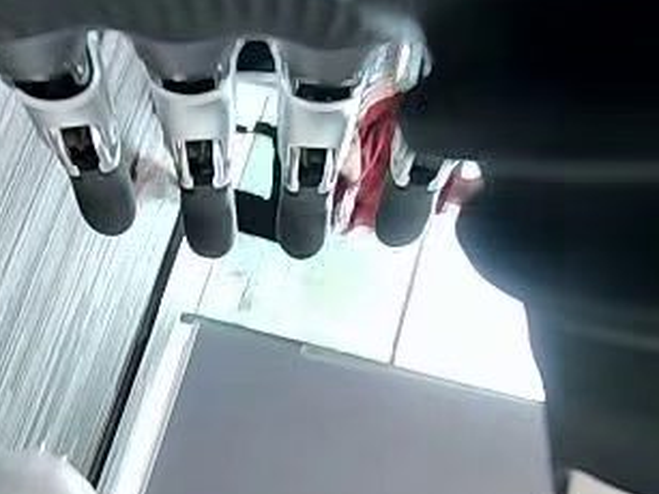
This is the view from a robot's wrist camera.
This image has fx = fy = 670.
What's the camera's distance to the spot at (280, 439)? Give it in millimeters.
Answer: 1914 mm
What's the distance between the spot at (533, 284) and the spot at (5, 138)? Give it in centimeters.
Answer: 123.4 cm
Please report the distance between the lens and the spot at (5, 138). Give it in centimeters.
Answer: 116.5 cm
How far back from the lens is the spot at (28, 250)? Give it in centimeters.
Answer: 127.5 cm
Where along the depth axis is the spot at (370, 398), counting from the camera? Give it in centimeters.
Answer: 198.1 cm
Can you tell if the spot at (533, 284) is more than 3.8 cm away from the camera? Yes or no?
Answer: yes
